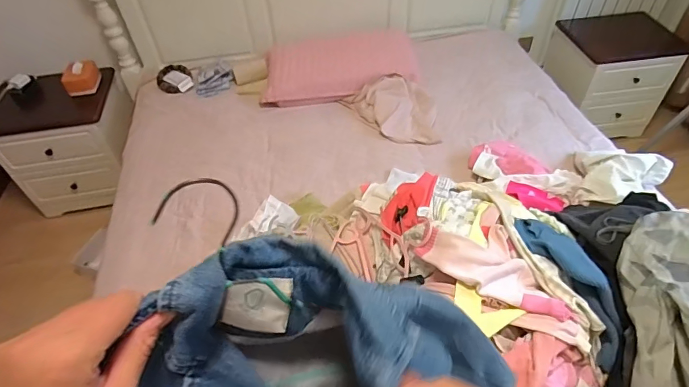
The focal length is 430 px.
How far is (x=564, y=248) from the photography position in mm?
869

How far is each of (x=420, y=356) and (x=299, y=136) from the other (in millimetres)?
1298

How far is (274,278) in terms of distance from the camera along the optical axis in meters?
0.338

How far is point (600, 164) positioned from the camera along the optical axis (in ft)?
4.233

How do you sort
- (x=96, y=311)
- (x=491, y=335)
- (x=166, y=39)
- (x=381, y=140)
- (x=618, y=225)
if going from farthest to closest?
(x=166, y=39)
(x=381, y=140)
(x=618, y=225)
(x=491, y=335)
(x=96, y=311)

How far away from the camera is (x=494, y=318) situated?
2.524ft

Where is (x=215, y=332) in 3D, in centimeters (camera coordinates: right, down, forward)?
(-10.1, 11.0, 34.2)

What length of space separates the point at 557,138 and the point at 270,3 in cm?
127.4

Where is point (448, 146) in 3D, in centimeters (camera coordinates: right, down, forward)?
(37.2, -16.5, 152.7)

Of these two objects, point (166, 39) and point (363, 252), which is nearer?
point (363, 252)

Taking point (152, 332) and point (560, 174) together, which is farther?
point (560, 174)

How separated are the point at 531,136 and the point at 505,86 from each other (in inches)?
13.40

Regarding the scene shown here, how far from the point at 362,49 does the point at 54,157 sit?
4.331 ft

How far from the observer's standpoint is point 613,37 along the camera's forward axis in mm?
2051

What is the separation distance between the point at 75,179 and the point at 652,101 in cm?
260.5

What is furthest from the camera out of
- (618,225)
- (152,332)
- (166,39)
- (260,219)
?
(166,39)

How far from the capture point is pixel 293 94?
170.7 centimetres

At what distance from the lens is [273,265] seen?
34.0 cm

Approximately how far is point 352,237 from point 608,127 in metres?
1.762

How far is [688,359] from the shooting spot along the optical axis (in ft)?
2.291

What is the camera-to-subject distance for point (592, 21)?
208.2 centimetres

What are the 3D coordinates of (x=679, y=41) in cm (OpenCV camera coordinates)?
(158.5, -72.0, 201.5)

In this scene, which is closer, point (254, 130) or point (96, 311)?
point (96, 311)
